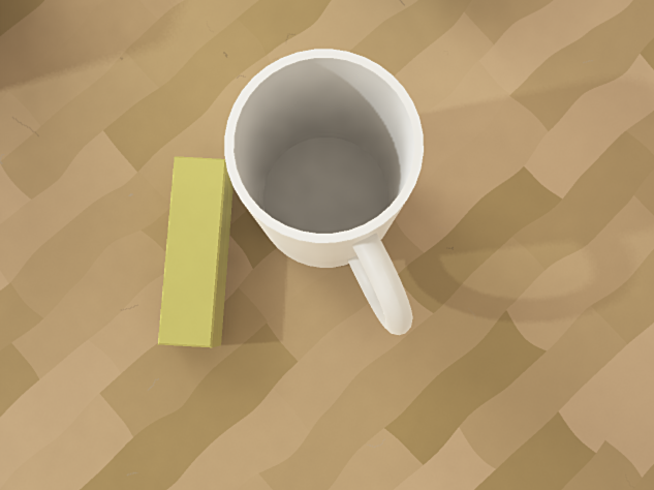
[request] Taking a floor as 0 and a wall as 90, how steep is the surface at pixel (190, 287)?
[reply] 0°
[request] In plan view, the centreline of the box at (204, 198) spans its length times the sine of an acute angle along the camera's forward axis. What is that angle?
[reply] 87°
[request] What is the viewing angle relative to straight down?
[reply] 7°
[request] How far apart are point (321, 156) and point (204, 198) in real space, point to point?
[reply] 6 centimeters
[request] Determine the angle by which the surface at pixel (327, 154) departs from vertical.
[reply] 90°
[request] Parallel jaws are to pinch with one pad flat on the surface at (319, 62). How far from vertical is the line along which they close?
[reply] 89°
